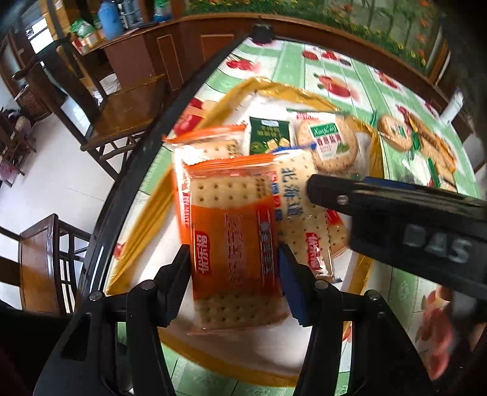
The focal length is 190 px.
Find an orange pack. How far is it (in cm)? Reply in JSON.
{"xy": [237, 292], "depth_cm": 9.6}
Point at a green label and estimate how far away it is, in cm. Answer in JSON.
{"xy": [318, 131], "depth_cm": 17.7}
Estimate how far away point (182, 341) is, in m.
0.114
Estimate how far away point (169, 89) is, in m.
0.799
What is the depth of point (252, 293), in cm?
9.7
